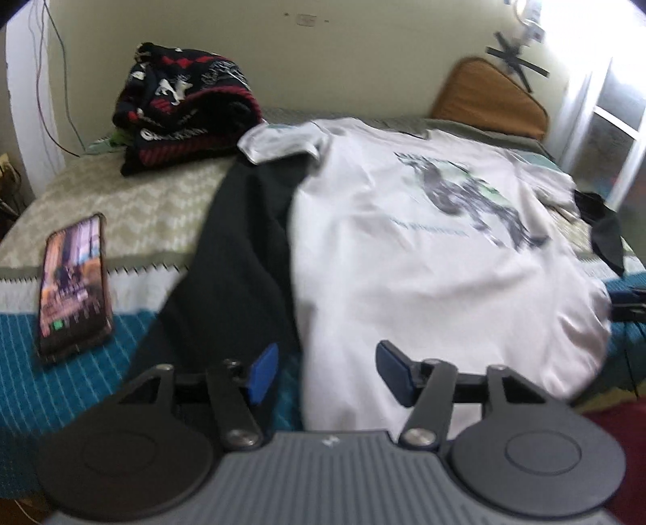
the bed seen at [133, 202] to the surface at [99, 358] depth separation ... 0.125m
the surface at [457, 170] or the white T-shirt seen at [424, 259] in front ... the white T-shirt seen at [424, 259]
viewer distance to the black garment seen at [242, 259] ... 0.241m
